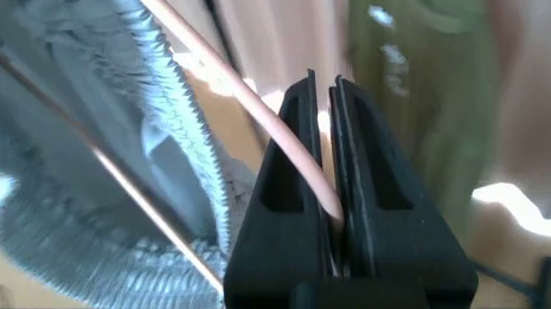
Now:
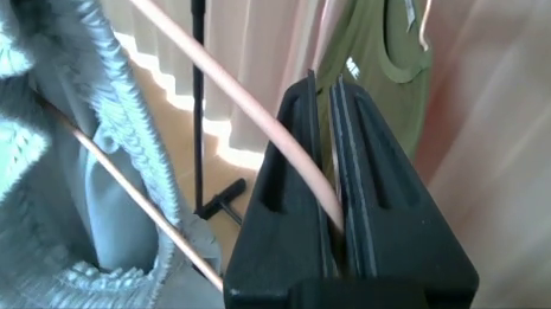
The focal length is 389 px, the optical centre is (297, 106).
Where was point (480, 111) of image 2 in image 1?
[540, 9]
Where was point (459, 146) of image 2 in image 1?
[524, 51]
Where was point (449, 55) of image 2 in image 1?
out of view
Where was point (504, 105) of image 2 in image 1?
out of view
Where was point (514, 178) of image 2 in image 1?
out of view
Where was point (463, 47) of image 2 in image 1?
out of view
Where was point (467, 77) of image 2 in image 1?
out of view
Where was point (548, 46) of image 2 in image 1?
out of view
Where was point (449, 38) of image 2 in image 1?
out of view
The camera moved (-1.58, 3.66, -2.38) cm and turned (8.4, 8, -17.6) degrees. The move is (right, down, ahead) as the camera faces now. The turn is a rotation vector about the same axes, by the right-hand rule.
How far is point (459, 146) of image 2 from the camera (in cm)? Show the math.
Match in image 1: (524, 51)
Lens distortion: small
Corrected for the turn = (524, 51) rotated by (-8.4, -8, 17.6) degrees = (454, 168)
Parallax in y = 168 - 146 = 22 px
Pixels from centre = 168 - 106 = 62 px
Depth = (focal length * move down - pixels from centre * move ahead) / parallax = (389 * 3.66 - 62 * (-2.38)) / 22 = (1423.74 - (-147.56)) / 22 = 1571.3 / 22 = 71.4 cm
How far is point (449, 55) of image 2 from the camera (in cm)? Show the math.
Match in image 1: out of view, so can't triangulate
Depth: about 63.0 cm
